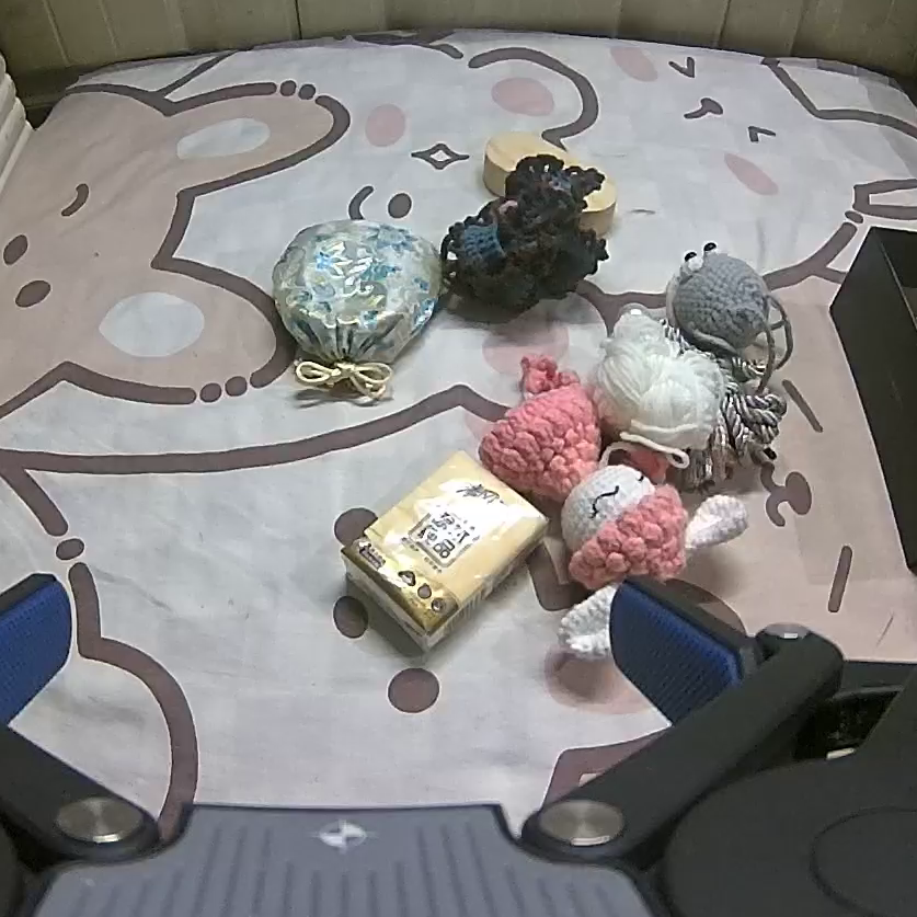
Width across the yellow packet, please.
Looks like 7.6 cm.

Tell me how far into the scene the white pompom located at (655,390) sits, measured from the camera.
The white pompom located at (655,390) sits about 33.9 cm away.

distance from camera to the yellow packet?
33.5 cm from the camera.

